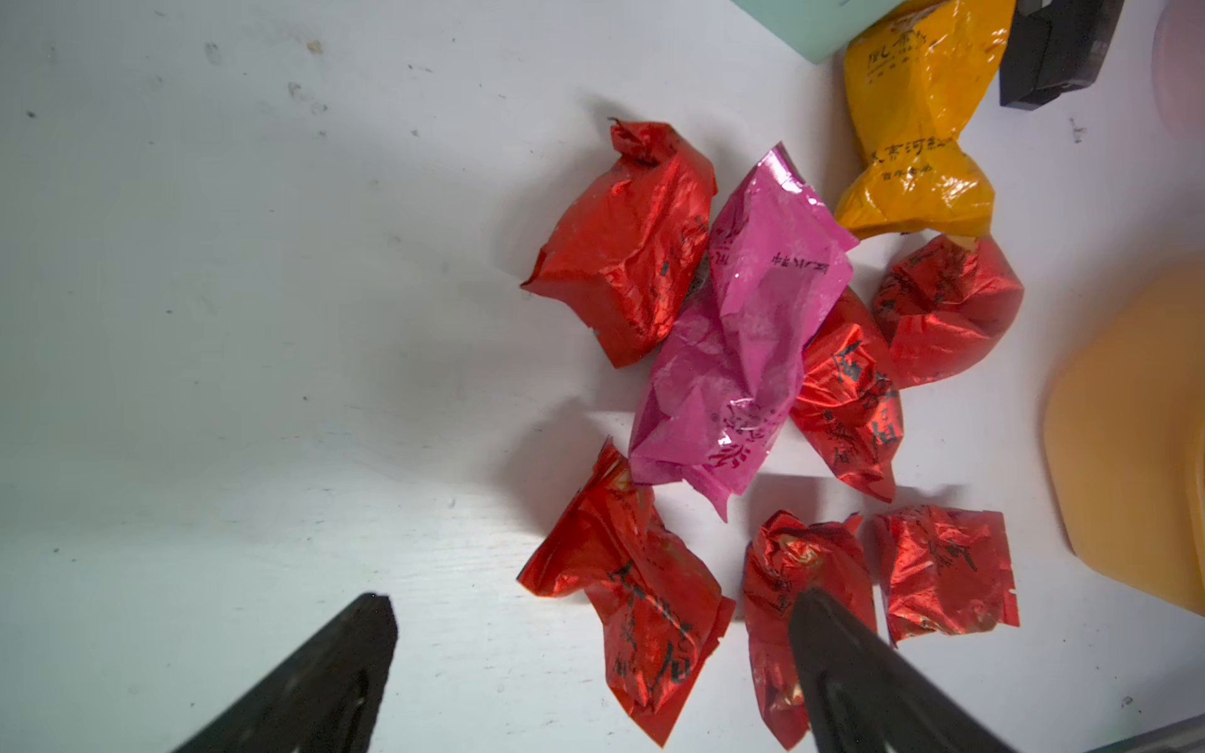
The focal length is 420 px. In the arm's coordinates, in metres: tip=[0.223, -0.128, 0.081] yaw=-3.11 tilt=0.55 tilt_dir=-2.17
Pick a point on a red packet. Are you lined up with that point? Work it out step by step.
Red packet: pixel (609, 550)
Spot straight below the gripper: (552, 533)
Gap right in the image ≈ 0.016 m
Gap up in the image ≈ -0.005 m
Image right, in the arm's axes = (cos(yaw), sin(yaw)) = (cos(-3.11), sin(-3.11)) = (-1.000, -0.032)
Image up, in the arm's axes = (-sin(yaw), cos(yaw)) = (0.032, -1.000)
Move = gap right × image right + gap up × image up = 0.016 × (-1.000, -0.032) + (-0.005) × (0.032, -1.000) = (-0.016, 0.004) m
New position = tip + move = (0.223, -0.128) + (-0.016, 0.004) = (0.207, -0.124) m
Distance to move = √((-0.016)² + 0.004²) = 0.016 m
Lined up (within 0.02 m)? 0.016 < 0.02, so yes
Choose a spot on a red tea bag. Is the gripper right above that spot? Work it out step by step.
Red tea bag: pixel (621, 255)
Spot straight below the gripper: (552, 533)
Gap right in the image ≈ 0.023 m
Gap up in the image ≈ 0.084 m
Image right, in the arm's axes = (cos(yaw), sin(yaw)) = (cos(-3.11), sin(-3.11)) = (-1.000, -0.032)
Image up, in the arm's axes = (-sin(yaw), cos(yaw)) = (0.032, -1.000)
Move = gap right × image right + gap up × image up = 0.023 × (-1.000, -0.032) + 0.084 × (0.032, -1.000) = (-0.020, -0.085) m
New position = tip + move = (0.223, -0.128) + (-0.020, -0.085) = (0.203, -0.213) m
Distance to move = √((-0.020)² + (-0.085)²) = 0.087 m
Lined up (within 0.02 m)? 0.087 ≥ 0.02, so no
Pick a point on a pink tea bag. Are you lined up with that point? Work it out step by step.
Pink tea bag: pixel (725, 380)
Spot straight below the gripper: (552, 533)
Gap right in the image ≈ 0.058 m
Gap up in the image ≈ 0.045 m
Image right, in the arm's axes = (cos(yaw), sin(yaw)) = (cos(-3.11), sin(-3.11)) = (-1.000, -0.032)
Image up, in the arm's axes = (-sin(yaw), cos(yaw)) = (0.032, -1.000)
Move = gap right × image right + gap up × image up = 0.058 × (-1.000, -0.032) + 0.045 × (0.032, -1.000) = (-0.057, -0.047) m
New position = tip + move = (0.223, -0.128) + (-0.057, -0.047) = (0.166, -0.175) m
Distance to move = √((-0.057)² + (-0.047)²) = 0.074 m
Lined up (within 0.02 m)? 0.074 ≥ 0.02, so no
